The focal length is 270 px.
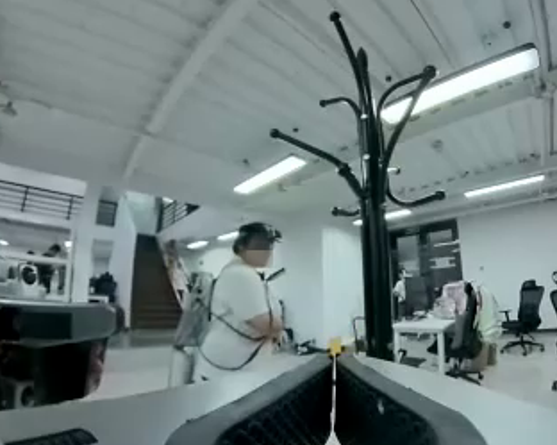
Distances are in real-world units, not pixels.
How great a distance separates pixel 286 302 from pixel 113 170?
3831 millimetres

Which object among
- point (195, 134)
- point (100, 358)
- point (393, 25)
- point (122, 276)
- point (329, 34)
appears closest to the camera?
point (100, 358)

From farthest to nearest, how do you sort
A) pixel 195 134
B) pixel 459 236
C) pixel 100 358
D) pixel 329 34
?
pixel 459 236, pixel 195 134, pixel 329 34, pixel 100 358

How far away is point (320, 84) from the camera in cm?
219.6

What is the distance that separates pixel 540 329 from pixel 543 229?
1.91 m

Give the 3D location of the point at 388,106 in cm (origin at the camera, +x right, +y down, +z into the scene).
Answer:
(81.0, -89.6, 183.9)

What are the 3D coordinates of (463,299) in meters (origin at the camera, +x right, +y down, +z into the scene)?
(2.247, 0.967, 2.757)

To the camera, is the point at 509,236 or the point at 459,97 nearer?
the point at 459,97

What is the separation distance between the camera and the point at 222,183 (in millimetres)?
4480

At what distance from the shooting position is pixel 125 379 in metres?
3.11

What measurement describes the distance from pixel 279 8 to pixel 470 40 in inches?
55.36

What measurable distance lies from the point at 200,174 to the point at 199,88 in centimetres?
195.1

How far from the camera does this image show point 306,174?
3740 mm

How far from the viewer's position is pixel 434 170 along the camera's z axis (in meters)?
3.71

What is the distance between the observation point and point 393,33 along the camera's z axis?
157.2 cm

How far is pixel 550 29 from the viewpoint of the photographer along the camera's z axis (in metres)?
1.09

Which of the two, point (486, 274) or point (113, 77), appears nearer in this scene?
point (113, 77)

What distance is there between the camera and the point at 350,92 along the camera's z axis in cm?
224.9

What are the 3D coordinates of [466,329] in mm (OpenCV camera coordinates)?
(1975, 1171, 2320)

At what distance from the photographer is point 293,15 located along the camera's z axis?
155.2 cm

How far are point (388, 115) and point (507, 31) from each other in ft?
3.74

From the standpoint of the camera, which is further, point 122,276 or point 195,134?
point 122,276

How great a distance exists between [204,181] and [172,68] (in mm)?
2432
